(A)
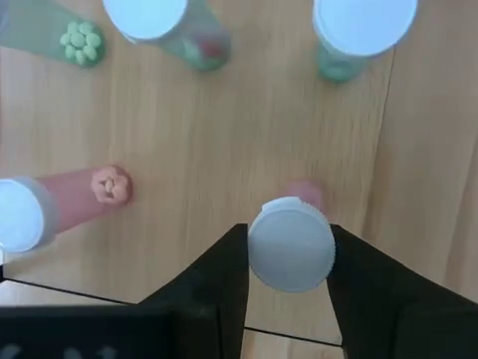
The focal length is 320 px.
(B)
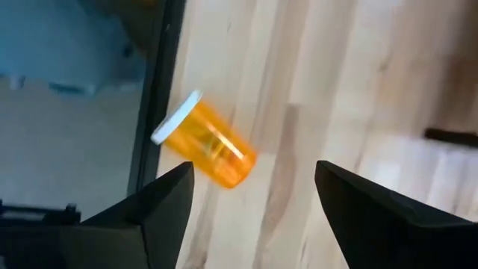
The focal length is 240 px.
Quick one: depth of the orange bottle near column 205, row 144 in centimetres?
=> 16.6 cm
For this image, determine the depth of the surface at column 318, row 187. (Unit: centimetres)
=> 10.9 cm
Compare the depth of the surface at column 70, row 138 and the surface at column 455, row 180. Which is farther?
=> the surface at column 70, row 138
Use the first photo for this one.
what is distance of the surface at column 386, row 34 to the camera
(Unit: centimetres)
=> 8.2 cm
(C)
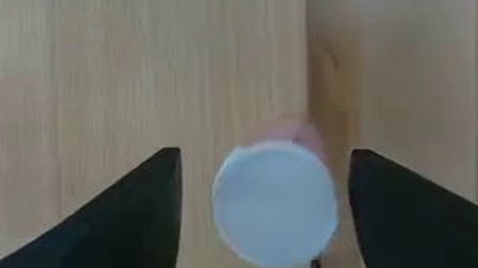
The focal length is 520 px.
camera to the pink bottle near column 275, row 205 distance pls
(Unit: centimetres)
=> 10.9 cm
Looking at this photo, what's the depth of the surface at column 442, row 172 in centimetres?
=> 20.6 cm
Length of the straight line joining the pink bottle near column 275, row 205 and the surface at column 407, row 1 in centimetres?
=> 12.4 cm
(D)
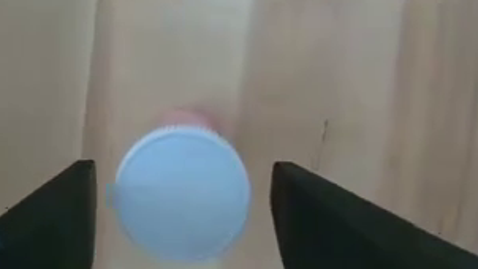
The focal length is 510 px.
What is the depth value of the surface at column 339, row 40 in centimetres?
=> 15.8 cm
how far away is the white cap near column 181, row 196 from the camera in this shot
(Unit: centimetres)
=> 9.8 cm
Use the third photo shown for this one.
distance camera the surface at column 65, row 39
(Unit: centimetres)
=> 17.3 cm
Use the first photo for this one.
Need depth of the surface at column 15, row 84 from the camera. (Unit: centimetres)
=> 17.4 cm
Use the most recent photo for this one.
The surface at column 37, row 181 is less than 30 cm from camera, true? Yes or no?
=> yes
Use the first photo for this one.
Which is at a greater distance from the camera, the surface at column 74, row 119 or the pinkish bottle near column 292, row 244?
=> the surface at column 74, row 119
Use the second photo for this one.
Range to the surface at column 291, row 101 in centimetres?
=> 20.7 cm
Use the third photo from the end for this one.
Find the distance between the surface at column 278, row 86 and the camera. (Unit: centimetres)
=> 20.3 cm
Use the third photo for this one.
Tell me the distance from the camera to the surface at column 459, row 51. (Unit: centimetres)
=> 19.7 cm
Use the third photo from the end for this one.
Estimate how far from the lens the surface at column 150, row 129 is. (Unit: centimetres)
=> 18.8 cm
